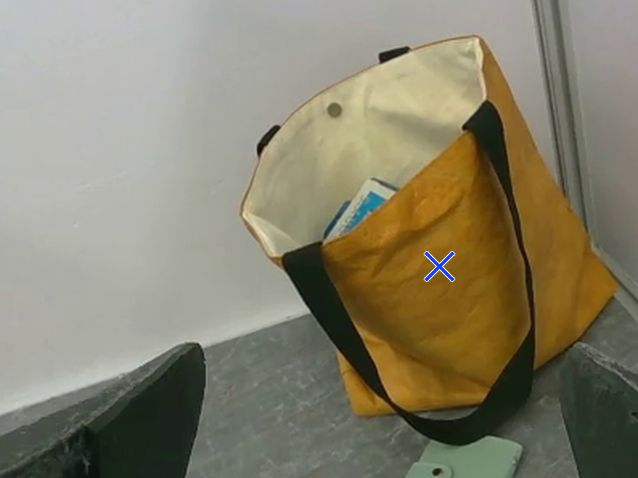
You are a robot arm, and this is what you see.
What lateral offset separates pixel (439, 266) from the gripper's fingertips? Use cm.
4.4 to the right
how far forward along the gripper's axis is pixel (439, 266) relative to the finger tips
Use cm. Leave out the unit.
22.8
